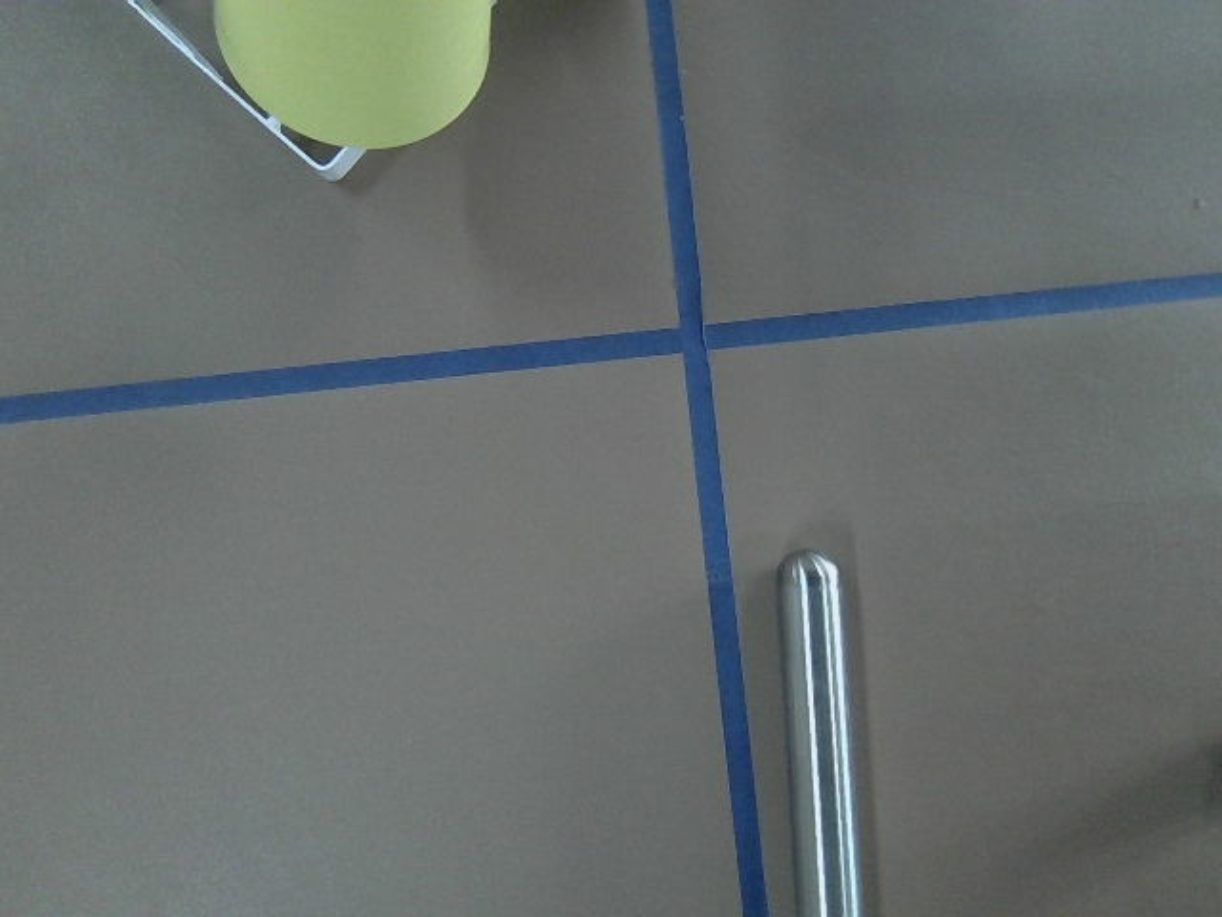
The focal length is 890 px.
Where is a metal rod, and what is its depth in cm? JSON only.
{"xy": [812, 629], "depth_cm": 32.9}
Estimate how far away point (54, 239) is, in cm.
32.1
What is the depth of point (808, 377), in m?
0.338
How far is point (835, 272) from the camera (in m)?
0.338
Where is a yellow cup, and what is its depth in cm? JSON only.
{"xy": [371, 75], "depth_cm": 22.5}
